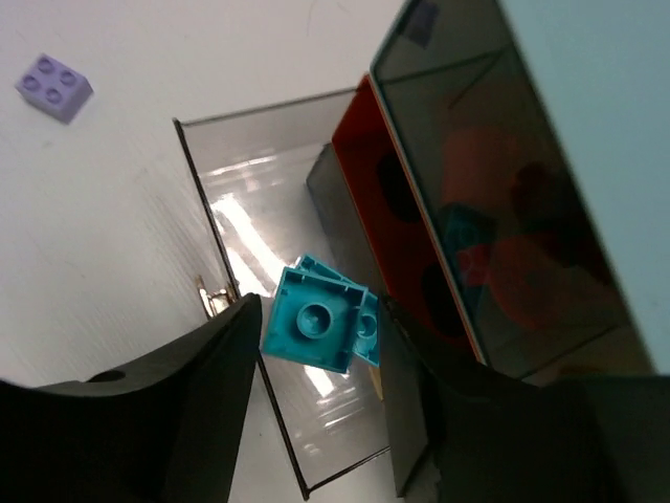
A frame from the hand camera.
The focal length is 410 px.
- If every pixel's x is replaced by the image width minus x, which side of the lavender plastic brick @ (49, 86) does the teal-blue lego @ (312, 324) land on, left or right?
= left
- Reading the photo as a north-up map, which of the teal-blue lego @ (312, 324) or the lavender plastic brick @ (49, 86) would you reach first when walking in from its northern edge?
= the lavender plastic brick
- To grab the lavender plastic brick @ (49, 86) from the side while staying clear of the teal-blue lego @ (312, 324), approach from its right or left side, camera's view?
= left
